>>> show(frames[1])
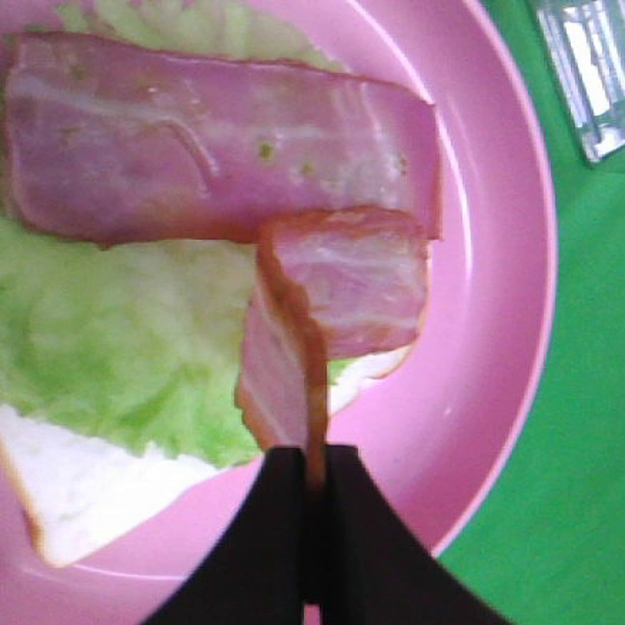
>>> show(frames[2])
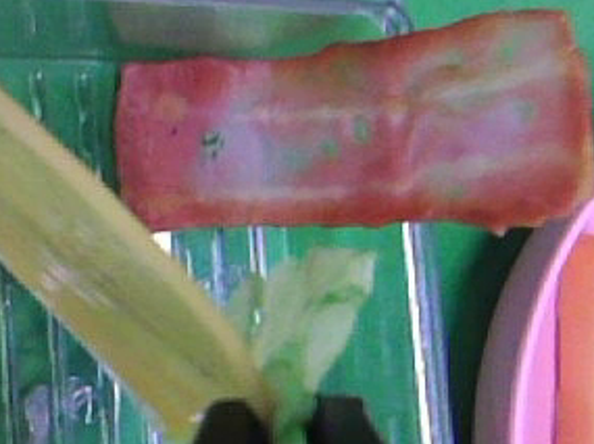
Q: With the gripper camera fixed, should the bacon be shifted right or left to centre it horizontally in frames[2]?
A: Left.
